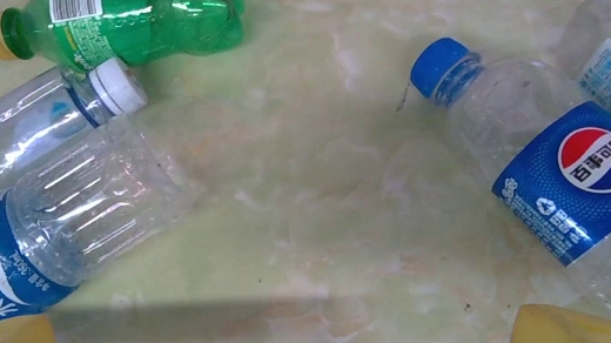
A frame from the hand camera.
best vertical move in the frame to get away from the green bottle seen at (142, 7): down
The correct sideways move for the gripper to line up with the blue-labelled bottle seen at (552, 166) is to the right.
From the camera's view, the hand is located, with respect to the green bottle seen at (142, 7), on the right.
